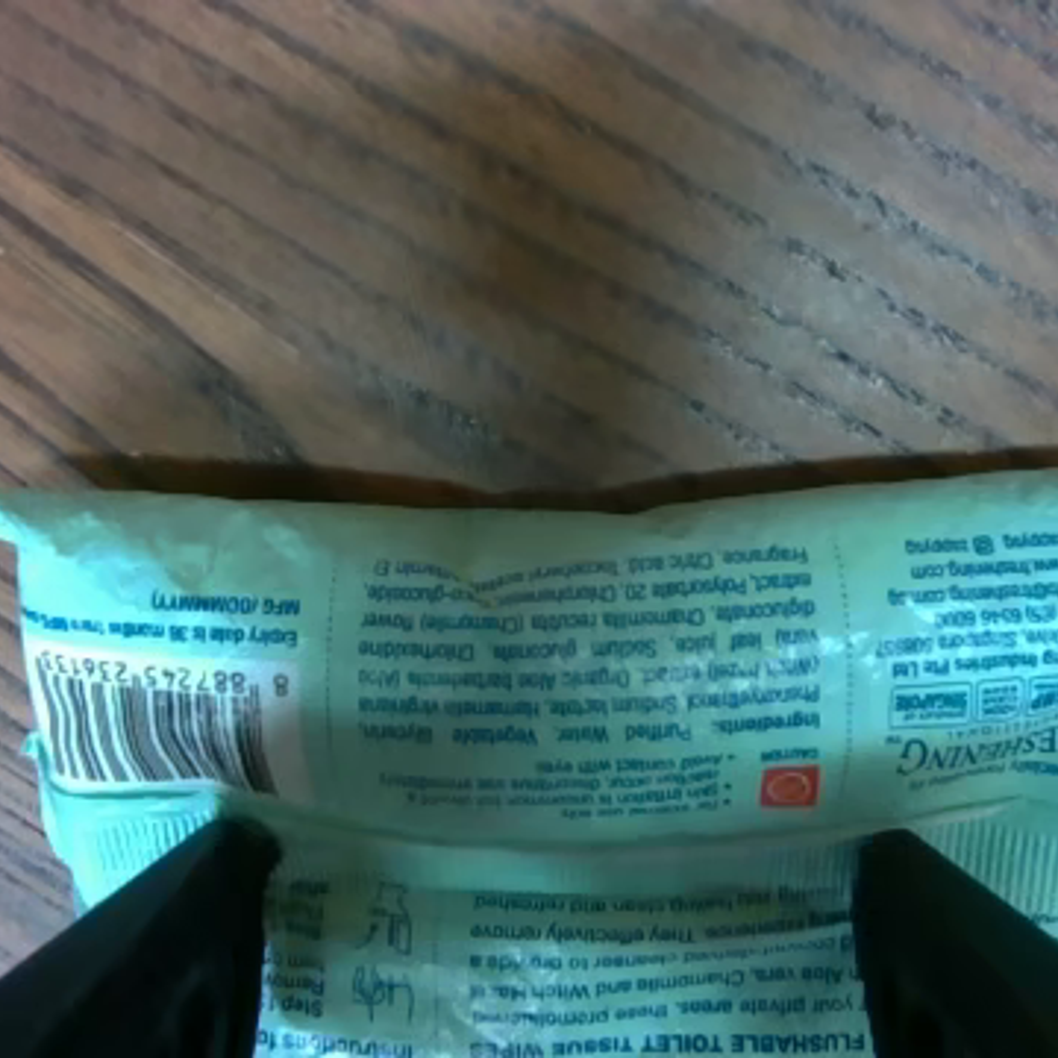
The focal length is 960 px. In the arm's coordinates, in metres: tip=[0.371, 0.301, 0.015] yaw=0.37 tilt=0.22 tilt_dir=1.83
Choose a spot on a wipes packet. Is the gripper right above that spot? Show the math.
Wipes packet: at (621, 630)
Going straight down, the gripper lands at: (580, 874)
Gap right in the picture ≈ 0.003 m
Gap up in the picture ≈ 0.028 m
Picture right, in the arm's axes = (cos(yaw), sin(yaw)) = (cos(0.37), sin(0.37)) = (0.932, 0.362)
Picture up, in the arm's axes = (-sin(yaw), cos(yaw)) = (-0.362, 0.932)
Move = gap right * picture right + gap up * picture up = 0.003 * (0.932, 0.362) + 0.028 * (-0.362, 0.932) = (-0.007, 0.027) m
Goal = tip + move = (0.371, 0.301) + (-0.007, 0.027) = (0.364, 0.328) m
Distance to move = sqrt((-0.007)^2 + 0.027^2) = 0.028 m
Lined up (within 0.02 m)? 0.028 >= 0.02, so no
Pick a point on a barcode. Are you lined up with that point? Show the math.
Barcode: at (95, 747)
Going straight down, the gripper lands at: (580, 874)
Gap right in the picture ≈ -0.045 m
Gap up in the picture ≈ 0.015 m
Picture right, in the arm's axes = (cos(yaw), sin(yaw)) = (cos(0.37), sin(0.37)) = (0.932, 0.362)
Picture up, in the arm's axes = (-sin(yaw), cos(yaw)) = (-0.362, 0.932)
Move = gap right * picture right + gap up * picture up = -0.045 * (0.932, 0.362) + 0.015 * (-0.362, 0.932) = (-0.047, -0.002) m
Goal = tip + move = (0.371, 0.301) + (-0.047, -0.002) = (0.324, 0.299) m
Distance to move = sqrt((-0.047)^2 + (-0.002)^2) = 0.047 m
Lined up (within 0.02 m)? 0.047 >= 0.02, so no
